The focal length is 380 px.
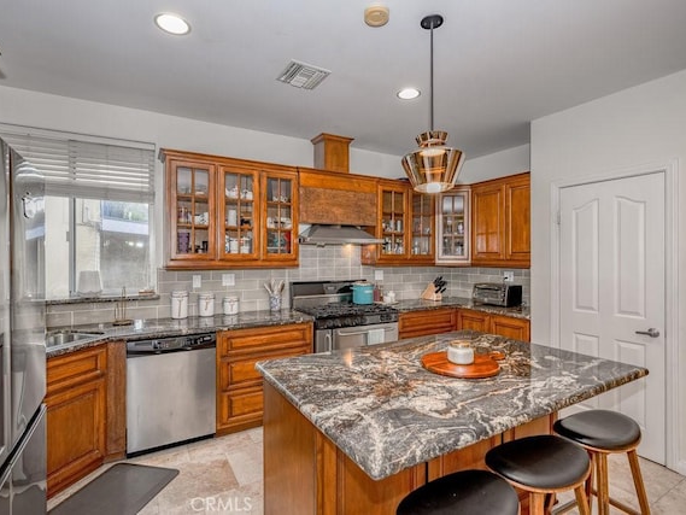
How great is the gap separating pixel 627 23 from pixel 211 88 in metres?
2.62

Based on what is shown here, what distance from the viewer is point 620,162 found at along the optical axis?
112 inches

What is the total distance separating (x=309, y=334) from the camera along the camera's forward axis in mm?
3329

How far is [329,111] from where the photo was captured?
10.6 ft

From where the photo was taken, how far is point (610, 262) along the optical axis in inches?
115

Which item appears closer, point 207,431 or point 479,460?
point 479,460

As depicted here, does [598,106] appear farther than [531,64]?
Yes

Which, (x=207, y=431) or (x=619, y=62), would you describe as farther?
(x=207, y=431)

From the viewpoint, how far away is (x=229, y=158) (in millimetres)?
3302

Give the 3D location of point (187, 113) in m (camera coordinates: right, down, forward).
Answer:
(-1.37, -1.26, 3.31)

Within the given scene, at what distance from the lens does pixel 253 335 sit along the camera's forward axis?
3.08 m

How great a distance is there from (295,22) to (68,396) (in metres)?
2.56

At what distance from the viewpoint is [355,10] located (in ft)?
6.26

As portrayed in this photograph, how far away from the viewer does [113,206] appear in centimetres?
317

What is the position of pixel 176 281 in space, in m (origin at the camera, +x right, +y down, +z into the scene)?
(-1.48, 0.22, 3.36)

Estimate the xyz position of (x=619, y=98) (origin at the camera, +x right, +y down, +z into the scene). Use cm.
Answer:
(208, -120, 286)

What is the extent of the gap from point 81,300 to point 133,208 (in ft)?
2.82

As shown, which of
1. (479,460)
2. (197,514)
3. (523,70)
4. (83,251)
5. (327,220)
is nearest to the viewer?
(479,460)

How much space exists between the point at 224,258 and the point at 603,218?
10.2ft

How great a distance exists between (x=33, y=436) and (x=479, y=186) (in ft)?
13.6

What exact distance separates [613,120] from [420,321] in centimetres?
238

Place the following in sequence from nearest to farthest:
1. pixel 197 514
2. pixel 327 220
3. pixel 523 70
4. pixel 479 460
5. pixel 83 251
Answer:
1. pixel 479 460
2. pixel 197 514
3. pixel 523 70
4. pixel 83 251
5. pixel 327 220

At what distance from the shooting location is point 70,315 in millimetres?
2915
